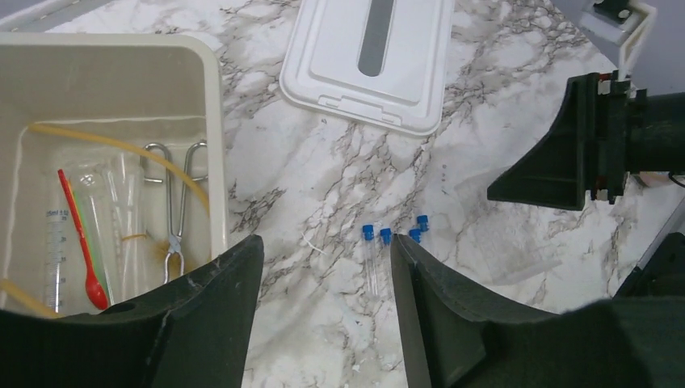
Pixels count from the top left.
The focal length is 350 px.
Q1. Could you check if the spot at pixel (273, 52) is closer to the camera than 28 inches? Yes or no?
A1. yes

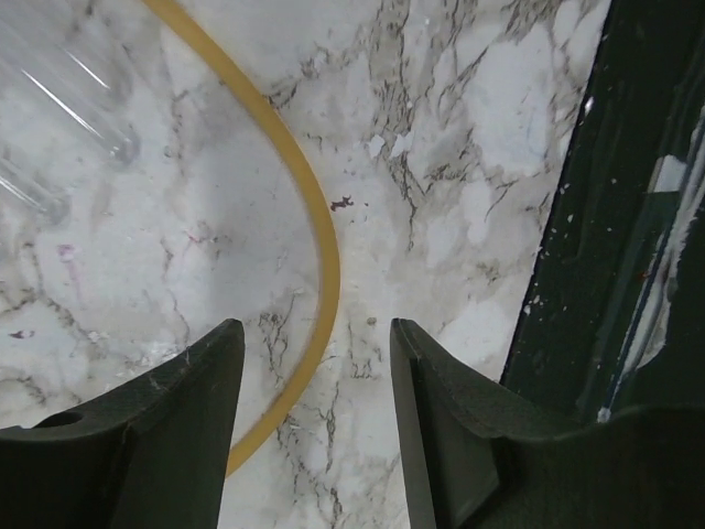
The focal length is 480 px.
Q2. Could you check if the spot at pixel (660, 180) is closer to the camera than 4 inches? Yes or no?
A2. no

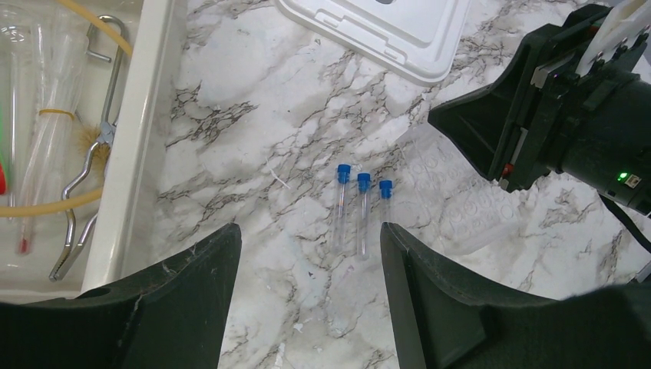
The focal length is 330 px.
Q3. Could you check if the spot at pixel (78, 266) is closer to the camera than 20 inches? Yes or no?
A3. yes

